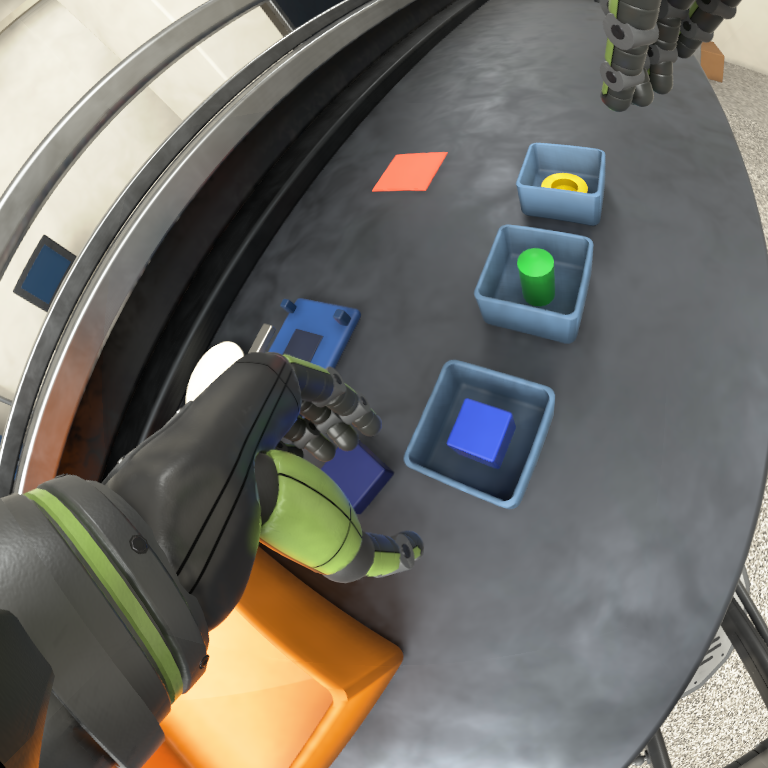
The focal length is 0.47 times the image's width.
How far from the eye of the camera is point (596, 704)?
0.143 meters

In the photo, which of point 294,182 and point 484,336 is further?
point 294,182

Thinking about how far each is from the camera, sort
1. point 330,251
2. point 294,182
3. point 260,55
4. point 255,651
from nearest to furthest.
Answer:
1. point 255,651
2. point 330,251
3. point 294,182
4. point 260,55

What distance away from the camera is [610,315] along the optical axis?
0.794ft

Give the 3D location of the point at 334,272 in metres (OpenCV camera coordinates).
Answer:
(-0.056, -0.125, 0.387)

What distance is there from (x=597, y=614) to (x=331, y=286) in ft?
1.270

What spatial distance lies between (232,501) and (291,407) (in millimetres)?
51

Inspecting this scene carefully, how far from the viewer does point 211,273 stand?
0.441m

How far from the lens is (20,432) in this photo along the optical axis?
461 millimetres

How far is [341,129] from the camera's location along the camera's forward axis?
0.490 metres

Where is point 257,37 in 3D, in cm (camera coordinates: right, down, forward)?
(-77.8, -213.1, 136.7)

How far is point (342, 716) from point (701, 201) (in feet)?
1.700

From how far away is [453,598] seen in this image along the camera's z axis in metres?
0.219

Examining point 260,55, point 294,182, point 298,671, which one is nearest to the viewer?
point 298,671

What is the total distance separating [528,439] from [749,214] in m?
0.346

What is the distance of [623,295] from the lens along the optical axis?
242 millimetres

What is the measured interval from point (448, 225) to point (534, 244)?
4.23 inches

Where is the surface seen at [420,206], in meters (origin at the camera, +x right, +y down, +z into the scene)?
(0.041, -0.202, 0.372)

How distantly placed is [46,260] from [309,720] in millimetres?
2960

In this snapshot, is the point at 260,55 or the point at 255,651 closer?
the point at 255,651

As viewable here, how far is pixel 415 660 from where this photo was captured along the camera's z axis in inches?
8.25

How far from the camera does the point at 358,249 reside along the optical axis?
386 mm
